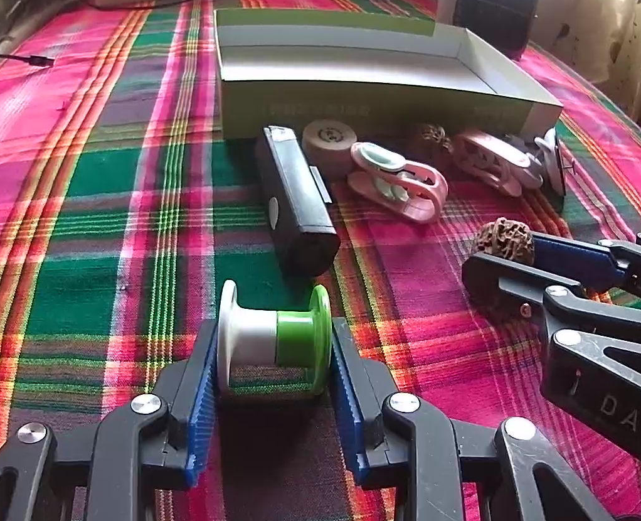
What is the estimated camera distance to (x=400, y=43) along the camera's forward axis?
1.017 ft

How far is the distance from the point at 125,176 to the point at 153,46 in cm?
18.2

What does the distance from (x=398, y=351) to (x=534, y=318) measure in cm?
5.0

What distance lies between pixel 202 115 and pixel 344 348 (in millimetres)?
174

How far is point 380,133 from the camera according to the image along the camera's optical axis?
0.213 m

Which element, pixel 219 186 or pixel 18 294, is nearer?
pixel 18 294

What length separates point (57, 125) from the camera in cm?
19.2

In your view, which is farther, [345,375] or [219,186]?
[219,186]

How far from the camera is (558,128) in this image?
0.927 feet

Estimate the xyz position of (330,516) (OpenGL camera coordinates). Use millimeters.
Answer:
(5, -76, -97)

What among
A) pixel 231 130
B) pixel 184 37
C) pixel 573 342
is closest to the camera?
pixel 573 342

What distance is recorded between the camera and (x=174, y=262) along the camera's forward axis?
14.5cm

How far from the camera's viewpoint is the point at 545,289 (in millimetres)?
120

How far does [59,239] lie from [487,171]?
224 mm

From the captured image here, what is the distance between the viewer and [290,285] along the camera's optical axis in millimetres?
147

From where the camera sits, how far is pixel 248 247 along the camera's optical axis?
15.5 centimetres

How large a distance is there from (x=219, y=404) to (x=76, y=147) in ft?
0.545

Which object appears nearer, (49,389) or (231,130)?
(49,389)

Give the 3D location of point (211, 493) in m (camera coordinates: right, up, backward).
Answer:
(-0.030, -0.070, -0.096)

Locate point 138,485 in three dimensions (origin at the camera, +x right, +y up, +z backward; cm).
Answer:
(-2.9, -3.9, -5.3)

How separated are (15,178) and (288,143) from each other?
0.499ft

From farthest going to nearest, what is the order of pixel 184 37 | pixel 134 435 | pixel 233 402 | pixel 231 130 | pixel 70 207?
pixel 184 37, pixel 231 130, pixel 70 207, pixel 233 402, pixel 134 435

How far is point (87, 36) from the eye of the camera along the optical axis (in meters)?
0.290
